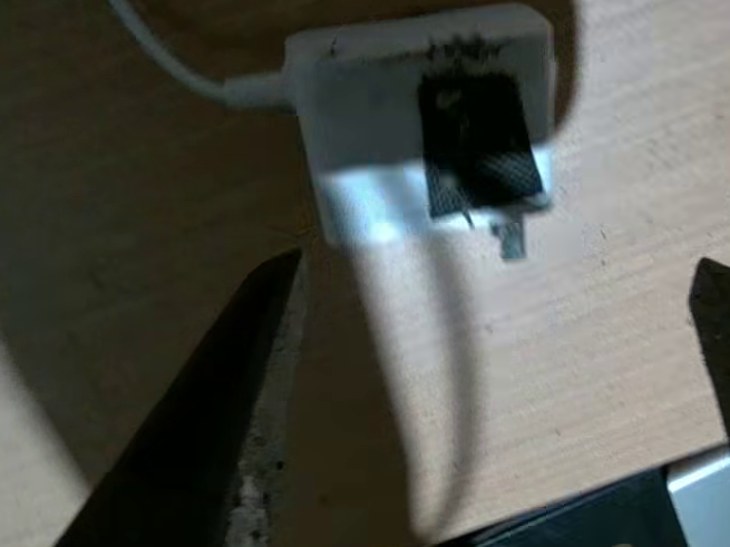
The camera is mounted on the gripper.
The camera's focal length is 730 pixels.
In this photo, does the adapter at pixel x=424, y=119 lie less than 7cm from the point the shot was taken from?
no
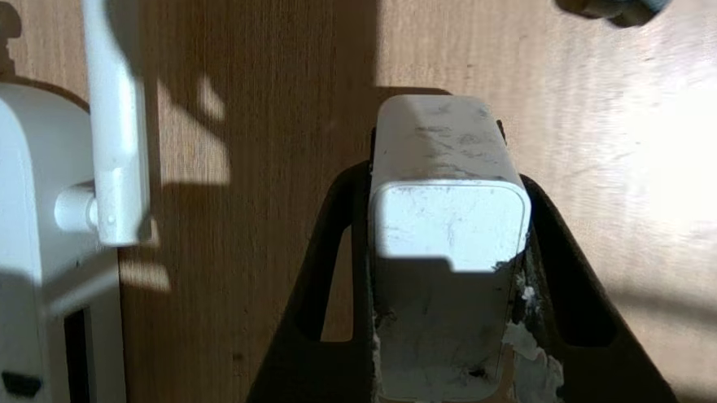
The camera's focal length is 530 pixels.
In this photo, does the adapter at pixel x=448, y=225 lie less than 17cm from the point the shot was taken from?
yes
